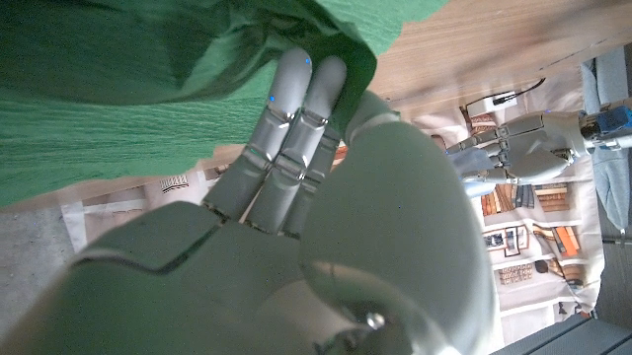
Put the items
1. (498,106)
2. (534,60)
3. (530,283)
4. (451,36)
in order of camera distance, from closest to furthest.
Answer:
(451,36)
(534,60)
(498,106)
(530,283)

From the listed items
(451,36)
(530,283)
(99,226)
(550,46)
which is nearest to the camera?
(451,36)

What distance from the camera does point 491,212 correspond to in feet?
2.63

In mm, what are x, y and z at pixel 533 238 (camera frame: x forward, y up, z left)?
(830, -185, -809)

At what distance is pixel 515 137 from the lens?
361 millimetres

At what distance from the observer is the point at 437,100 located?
56.6 centimetres

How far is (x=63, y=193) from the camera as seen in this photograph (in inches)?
17.34

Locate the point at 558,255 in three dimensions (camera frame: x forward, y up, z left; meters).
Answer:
(0.838, -0.250, -0.910)

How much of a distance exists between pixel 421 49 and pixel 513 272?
93.6 centimetres

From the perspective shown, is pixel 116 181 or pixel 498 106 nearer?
pixel 116 181

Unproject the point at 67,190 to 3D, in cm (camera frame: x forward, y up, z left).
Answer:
(42.6, -1.0, 48.9)

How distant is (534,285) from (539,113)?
816 millimetres

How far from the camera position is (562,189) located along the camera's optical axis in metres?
0.83

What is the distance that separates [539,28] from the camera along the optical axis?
0.939ft

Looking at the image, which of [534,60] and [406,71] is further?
[534,60]

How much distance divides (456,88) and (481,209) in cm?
50.6

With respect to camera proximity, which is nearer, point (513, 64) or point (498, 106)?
point (513, 64)

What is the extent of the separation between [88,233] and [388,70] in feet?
2.65

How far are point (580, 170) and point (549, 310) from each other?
1.627ft

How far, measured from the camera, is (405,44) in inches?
9.01

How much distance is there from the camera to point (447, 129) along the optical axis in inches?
30.76

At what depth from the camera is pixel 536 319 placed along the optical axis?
82.6cm

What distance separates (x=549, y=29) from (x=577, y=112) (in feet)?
0.37
